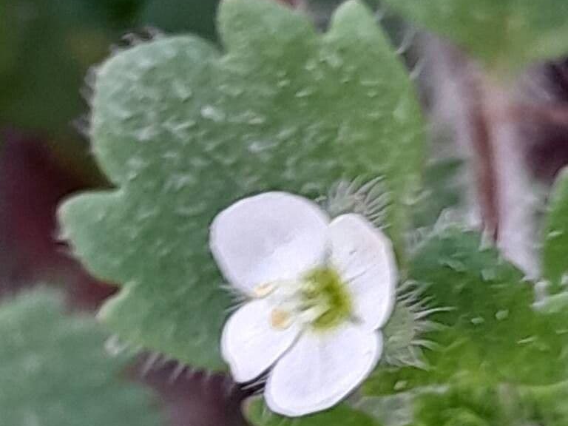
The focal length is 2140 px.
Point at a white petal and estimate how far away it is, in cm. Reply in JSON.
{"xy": [268, 239], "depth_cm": 7.6}
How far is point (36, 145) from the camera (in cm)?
12.1
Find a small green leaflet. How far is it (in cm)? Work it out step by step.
Position in the image: (231, 154)
Endpoints: (97, 275), (376, 27)
Size in the image = sqrt((376 - 97)^2 + (275 - 27)^2) = 373 px
True size ≈ 1.4 cm
Distance = focal length * true size / size in the image = 2140 * 1.4 / 373 = 8.0 cm
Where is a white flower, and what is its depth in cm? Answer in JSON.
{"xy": [303, 299], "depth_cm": 7.6}
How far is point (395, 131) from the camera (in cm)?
8.1
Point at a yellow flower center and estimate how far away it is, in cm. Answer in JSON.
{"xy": [324, 299], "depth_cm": 7.6}
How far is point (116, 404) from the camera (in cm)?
10.3
